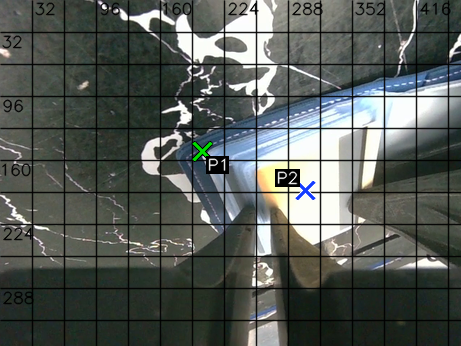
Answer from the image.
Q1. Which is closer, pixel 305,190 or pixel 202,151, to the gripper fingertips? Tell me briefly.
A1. Looks like pixel 305,190.

